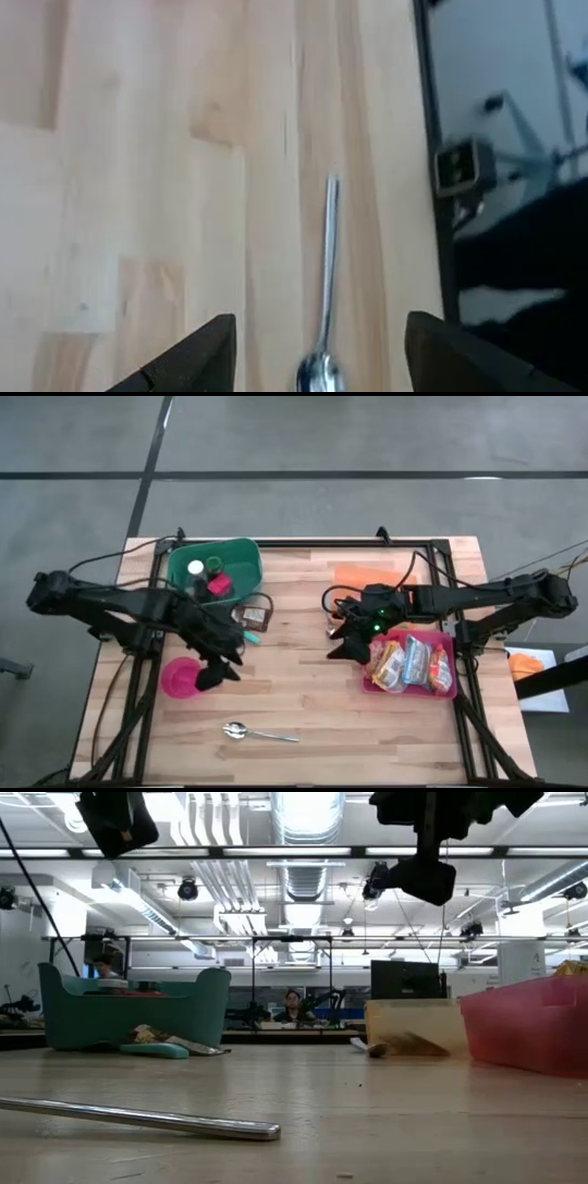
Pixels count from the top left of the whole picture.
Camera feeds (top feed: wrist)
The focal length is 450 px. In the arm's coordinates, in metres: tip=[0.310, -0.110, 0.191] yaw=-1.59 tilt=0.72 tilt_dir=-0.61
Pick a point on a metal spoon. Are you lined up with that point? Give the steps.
Metal spoon: pixel (323, 344)
Spot straight below the gripper: (162, 347)
Gap right in the picture ≈ 0.118 m
Gap up in the picture ≈ 0.003 m
Picture right, in the arm's axes = (cos(yaw), sin(yaw)) = (cos(-1.59), sin(-1.59)) = (-0.019, -1.000)
Picture up, in the arm's axes = (-sin(yaw), cos(yaw)) = (1.000, -0.019)
Move = gap right · picture right + gap up · picture up = 0.118 · (-0.019, -1.000) + 0.003 · (1.000, -0.019) = (0.001, -0.118) m
Target = tip + move = (0.310, -0.110) + (0.001, -0.118) = (0.311, -0.228) m
Distance to move = √(0.001² + (-0.118)²) = 0.118 m
Lined up (within 0.02 m)? 0.118 ≥ 0.02, so no
